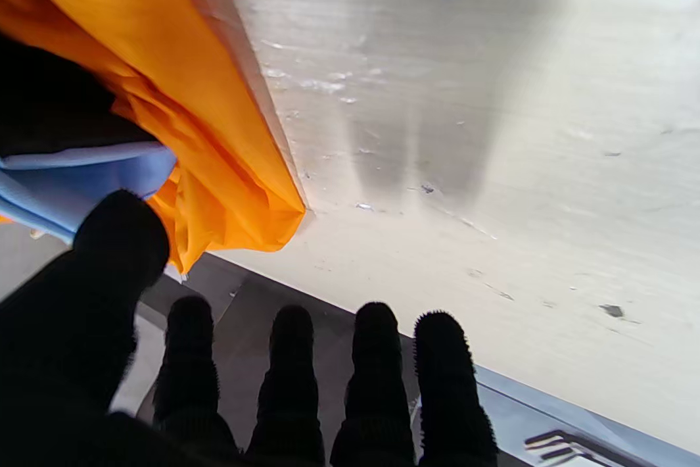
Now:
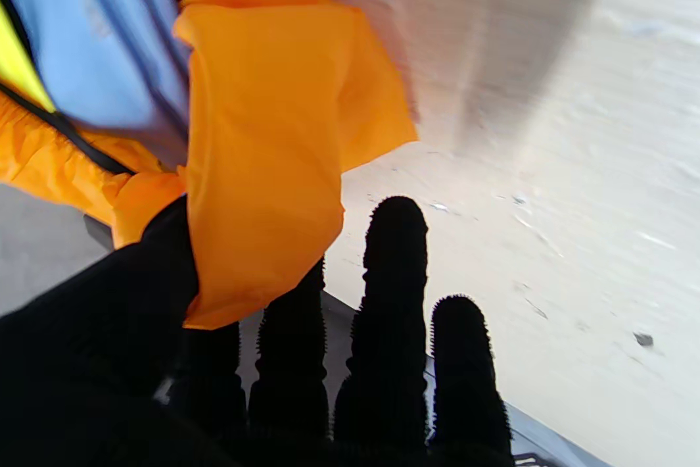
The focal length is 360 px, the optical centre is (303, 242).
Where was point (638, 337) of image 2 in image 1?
[606, 308]
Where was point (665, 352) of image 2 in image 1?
[640, 321]
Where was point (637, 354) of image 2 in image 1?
[613, 325]
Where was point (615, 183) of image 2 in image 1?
[509, 158]
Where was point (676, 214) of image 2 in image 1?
[584, 181]
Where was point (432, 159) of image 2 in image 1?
[333, 161]
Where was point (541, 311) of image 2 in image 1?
[504, 293]
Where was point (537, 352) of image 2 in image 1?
[521, 332]
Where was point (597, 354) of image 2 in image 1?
[575, 329]
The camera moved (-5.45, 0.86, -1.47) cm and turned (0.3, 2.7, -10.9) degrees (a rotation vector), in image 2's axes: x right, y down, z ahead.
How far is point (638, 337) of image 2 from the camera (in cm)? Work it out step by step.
In image 1: (606, 308)
Lens distortion: small
Without the rotation = (606, 308) rotated by (-0.3, -2.7, 10.9) degrees = (561, 360)
Disparity in x = 561 − 638 = -77 px
Pixels from centre = 561 − 303 = 258 px
Depth = (focal length × move right − pixels from centre × move ahead) ÷ disparity = (360 × (-5.45) − 258 × (-1.47)) ÷ (-77) = (-1962 − (-379.26)) ÷ (-77) = -1582.74 ÷ (-77) = 20.6 cm
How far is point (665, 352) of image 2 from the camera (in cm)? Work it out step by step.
In image 1: (640, 321)
Lens distortion: too large to triangulate
Depth ≈ 19.7 cm
